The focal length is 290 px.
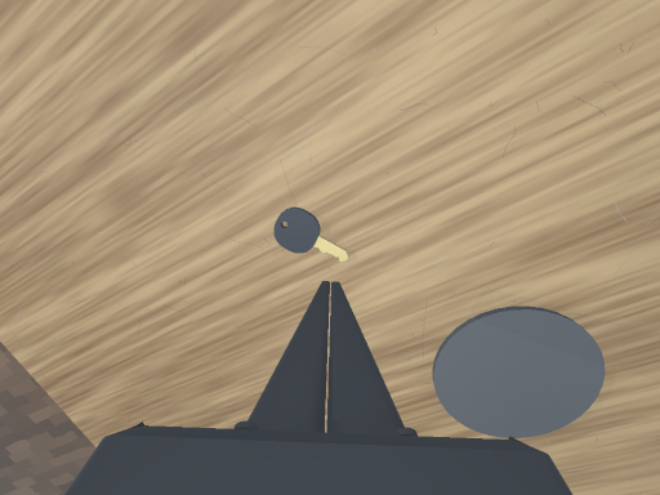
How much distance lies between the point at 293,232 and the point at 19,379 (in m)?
1.70

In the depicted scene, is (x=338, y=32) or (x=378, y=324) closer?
(x=338, y=32)

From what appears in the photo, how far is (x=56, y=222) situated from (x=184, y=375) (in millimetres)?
138

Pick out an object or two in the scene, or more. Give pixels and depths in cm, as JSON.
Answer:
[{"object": "key", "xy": [303, 233], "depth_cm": 16.9}, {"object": "coaster", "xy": [518, 371], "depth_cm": 17.6}]

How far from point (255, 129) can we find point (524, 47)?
13.3 cm

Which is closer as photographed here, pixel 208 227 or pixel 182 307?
pixel 208 227

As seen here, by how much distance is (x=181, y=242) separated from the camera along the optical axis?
0.610ft

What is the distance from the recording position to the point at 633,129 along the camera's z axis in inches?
5.31

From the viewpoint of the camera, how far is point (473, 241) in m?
0.16

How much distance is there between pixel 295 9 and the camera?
13.9 cm

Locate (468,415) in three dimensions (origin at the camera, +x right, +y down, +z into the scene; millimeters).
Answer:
(91, 111, 191)

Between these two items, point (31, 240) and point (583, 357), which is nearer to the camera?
point (583, 357)

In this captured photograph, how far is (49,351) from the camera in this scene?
23.2 centimetres

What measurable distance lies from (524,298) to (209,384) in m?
0.22

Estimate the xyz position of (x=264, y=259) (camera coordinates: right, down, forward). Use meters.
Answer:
(-0.041, 0.008, 0.181)

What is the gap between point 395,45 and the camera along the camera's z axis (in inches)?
5.41

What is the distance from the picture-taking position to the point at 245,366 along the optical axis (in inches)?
8.25

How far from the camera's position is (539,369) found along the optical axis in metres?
0.17
